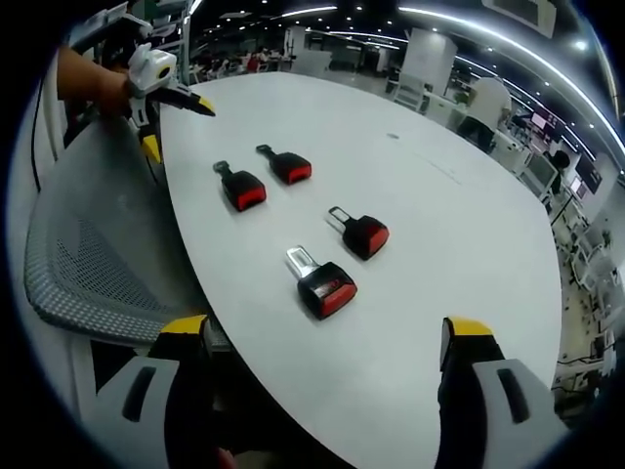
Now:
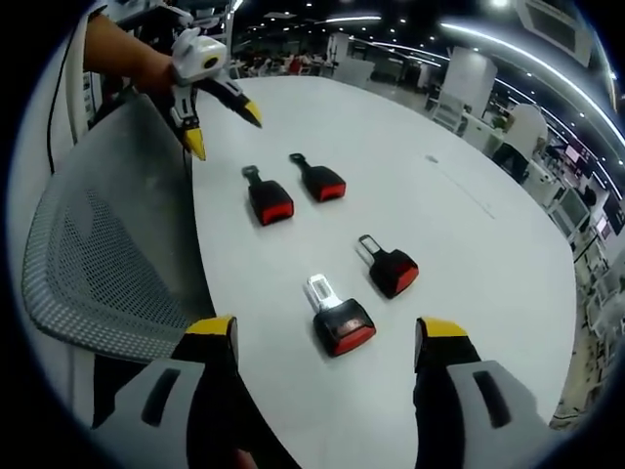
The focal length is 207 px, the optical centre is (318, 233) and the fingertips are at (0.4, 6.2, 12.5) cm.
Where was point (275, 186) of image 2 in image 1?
[246, 175]
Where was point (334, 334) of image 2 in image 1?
[319, 296]
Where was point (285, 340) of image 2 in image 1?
[273, 309]
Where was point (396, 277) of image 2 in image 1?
[368, 240]
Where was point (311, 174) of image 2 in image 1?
[278, 161]
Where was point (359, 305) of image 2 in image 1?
[338, 267]
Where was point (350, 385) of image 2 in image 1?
[339, 343]
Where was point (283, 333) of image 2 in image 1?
[270, 303]
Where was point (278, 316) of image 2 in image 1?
[264, 288]
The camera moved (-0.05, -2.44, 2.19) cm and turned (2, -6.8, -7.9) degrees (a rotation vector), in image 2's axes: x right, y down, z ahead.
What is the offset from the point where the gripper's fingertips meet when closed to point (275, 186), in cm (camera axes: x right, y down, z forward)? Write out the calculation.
Same point in image 1: (246, 175)
Lens distortion: too large to triangulate
Estimated depth: about 29.3 cm
Right of the camera: about -6.3 cm
Down from the camera: about -7.0 cm
Offset = (right, down, depth) - fingertips = (-6.3, -7.0, 29.3) - (0.4, 6.2, 12.5) = (-6.7, -13.2, 16.8) cm
Is that point where the fingertips would close? no
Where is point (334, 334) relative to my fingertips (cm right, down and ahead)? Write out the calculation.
Same point in image 1: (319, 296)
Lens distortion: too large to triangulate
Estimated depth: about 17.2 cm
Right of the camera: about 1.4 cm
Down from the camera: about 9.2 cm
Offset = (right, down, depth) - fingertips = (1.4, 9.2, 17.2) - (0.4, 6.2, 12.5) = (1.0, 3.0, 4.7) cm
Is that point where the fingertips would close? no
